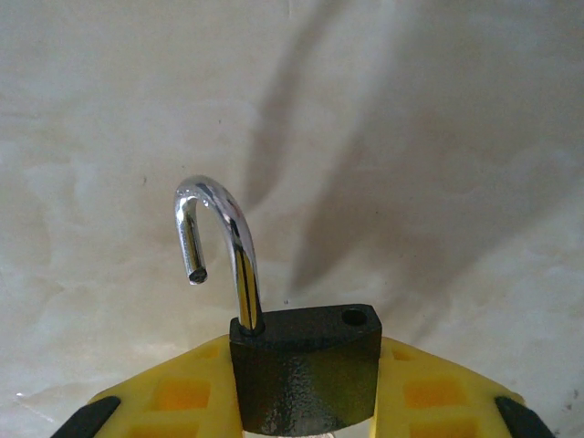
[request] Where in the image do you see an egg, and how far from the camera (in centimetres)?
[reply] Not in this picture
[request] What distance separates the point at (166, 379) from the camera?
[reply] 6.9 cm
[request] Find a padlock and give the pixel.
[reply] (306, 374)
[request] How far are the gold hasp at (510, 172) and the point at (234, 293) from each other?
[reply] Not visible
